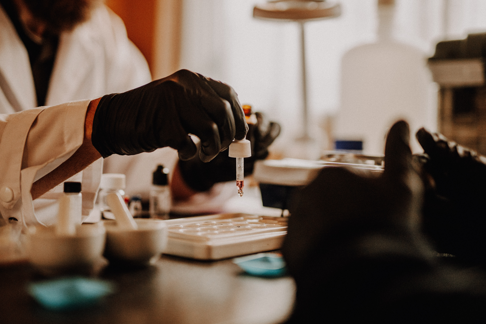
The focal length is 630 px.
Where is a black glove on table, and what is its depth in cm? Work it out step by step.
Position in the image: (170, 118)
Edge pixels: (93, 125), (241, 110)
Apparent size = √((241 − 93)² + (125 − 110)²) = 149 px
Real size ≈ 15.4 cm
Distance = focal length × real size / apparent size = 630 × 15.4 / 149 = 65.1 cm
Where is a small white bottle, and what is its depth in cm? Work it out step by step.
Position in the image: (160, 194)
Edge pixels: (159, 218), (161, 164)
Apparent size = √((161 − 159)² + (218 − 164)²) = 54 px
Real size ≈ 7.4 cm
Distance = focal length × real size / apparent size = 630 × 7.4 / 54 = 86.3 cm
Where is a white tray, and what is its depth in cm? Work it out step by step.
Position in the image: (224, 235)
Edge pixels: (168, 239), (286, 231)
Apparent size = √((286 − 168)² + (239 − 231)²) = 118 px
Real size ≈ 11.5 cm
Distance = focal length × real size / apparent size = 630 × 11.5 / 118 = 61.4 cm
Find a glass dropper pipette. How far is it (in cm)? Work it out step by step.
Position in the image: (239, 154)
Edge pixels: (239, 196), (240, 140)
Apparent size = √((240 − 239)² + (196 − 140)²) = 56 px
Real size ≈ 5.9 cm
Distance = focal length × real size / apparent size = 630 × 5.9 / 56 = 66.4 cm
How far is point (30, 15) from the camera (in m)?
1.193
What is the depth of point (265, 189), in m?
0.816
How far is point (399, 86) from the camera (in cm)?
120.5
